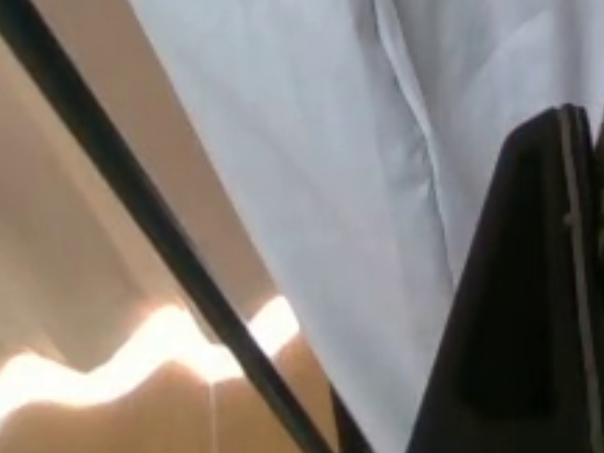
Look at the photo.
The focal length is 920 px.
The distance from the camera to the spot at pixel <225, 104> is 341 millimeters.
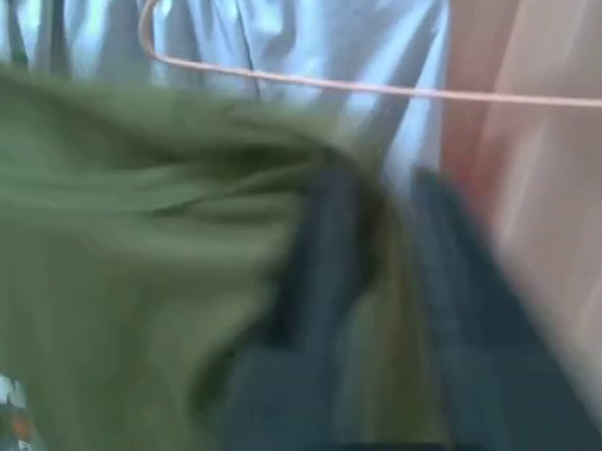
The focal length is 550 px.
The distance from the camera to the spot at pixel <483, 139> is 674 millimeters.
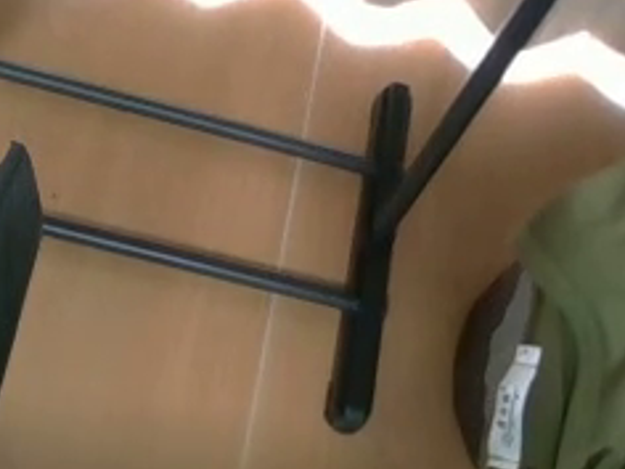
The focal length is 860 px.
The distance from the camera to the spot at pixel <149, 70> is 926 millimeters.
